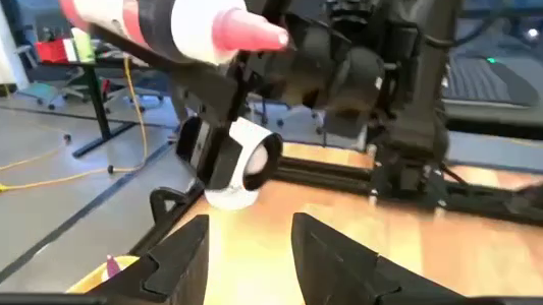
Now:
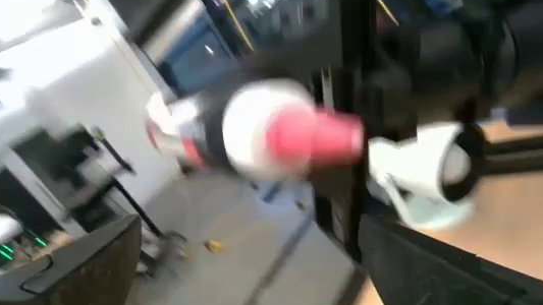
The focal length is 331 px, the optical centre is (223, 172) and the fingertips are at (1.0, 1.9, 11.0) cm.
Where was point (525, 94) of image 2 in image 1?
[337, 107]
